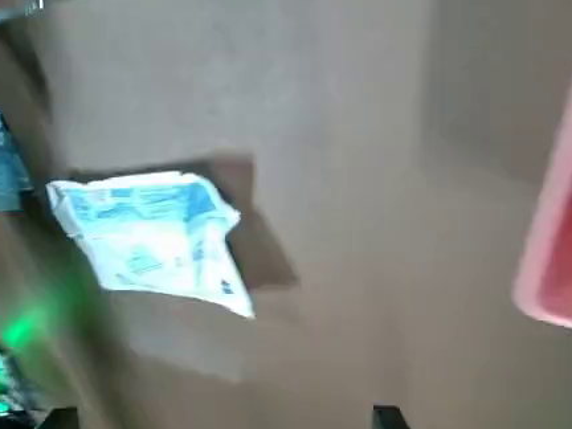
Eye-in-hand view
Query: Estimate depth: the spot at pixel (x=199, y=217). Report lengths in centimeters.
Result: Roughly 42.9 centimeters
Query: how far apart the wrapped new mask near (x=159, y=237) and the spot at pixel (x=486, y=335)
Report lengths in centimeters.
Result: Roughly 28.4 centimeters
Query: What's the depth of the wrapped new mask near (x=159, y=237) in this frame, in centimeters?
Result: Roughly 46.2 centimeters
